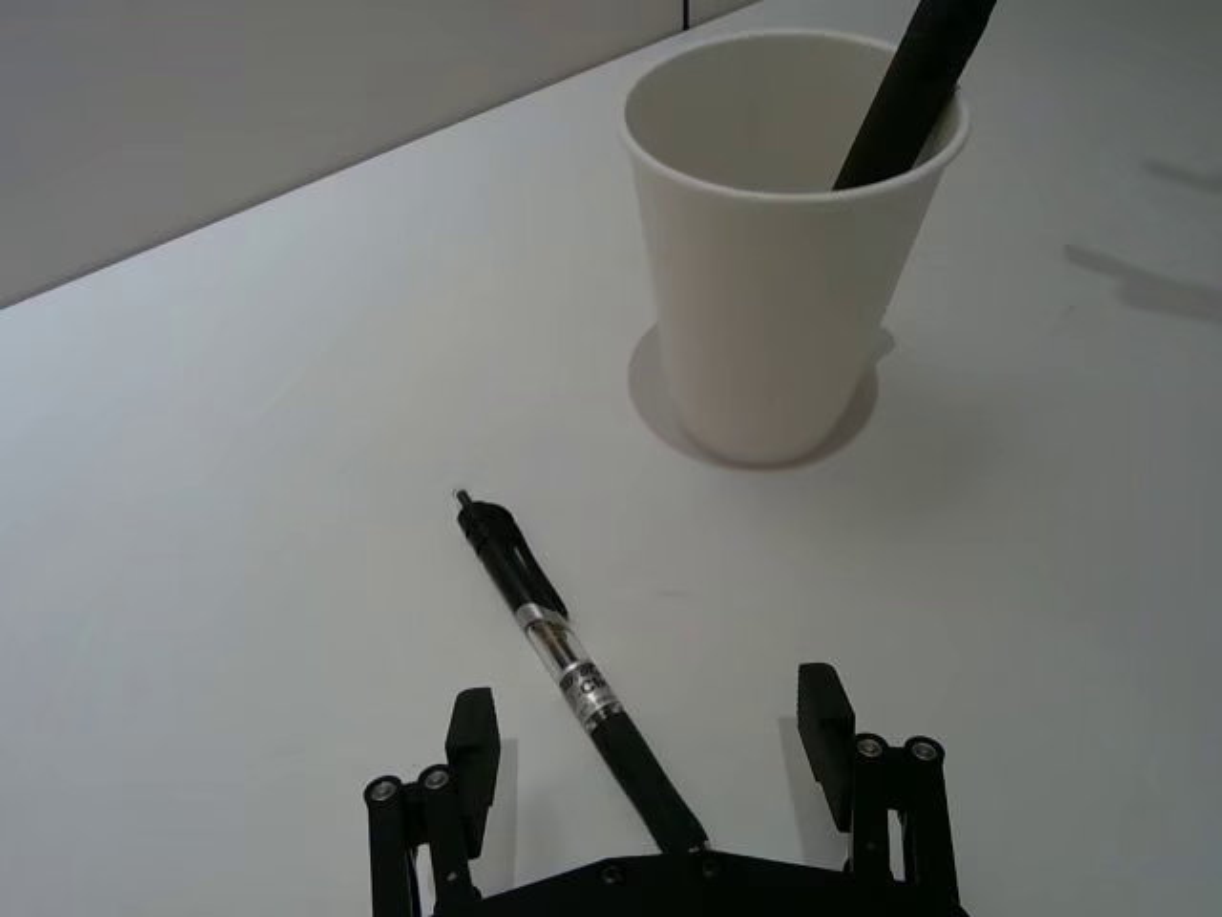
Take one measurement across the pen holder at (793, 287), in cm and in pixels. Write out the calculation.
Physical size ~ 8.0 cm
Edges: (635, 180), (894, 288)
Size in pixels = sqrt((894 - 635)**2 + (288 - 180)**2) = 281 px
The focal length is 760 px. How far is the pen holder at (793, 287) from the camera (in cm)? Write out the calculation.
Depth = focal length * physical size / size in pixels = 760 * 8.0 / 281 = 21.6 cm
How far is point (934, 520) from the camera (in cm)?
26.9
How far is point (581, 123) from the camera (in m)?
0.431
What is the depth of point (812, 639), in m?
0.241
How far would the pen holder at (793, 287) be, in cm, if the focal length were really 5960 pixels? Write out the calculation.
Depth = focal length * physical size / size in pixels = 5960 * 8.0 / 281 = 169.7 cm
